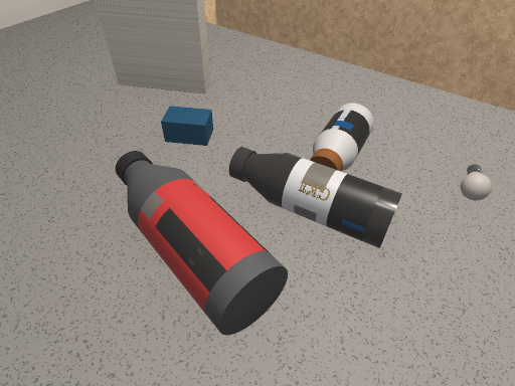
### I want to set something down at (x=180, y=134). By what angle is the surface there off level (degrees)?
90 deg

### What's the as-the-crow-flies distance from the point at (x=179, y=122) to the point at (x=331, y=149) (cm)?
16 centimeters

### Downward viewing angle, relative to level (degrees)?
45 deg

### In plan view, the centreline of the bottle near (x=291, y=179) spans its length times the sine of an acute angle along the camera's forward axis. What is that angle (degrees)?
30 deg

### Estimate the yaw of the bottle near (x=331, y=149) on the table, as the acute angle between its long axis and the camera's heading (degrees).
28 deg

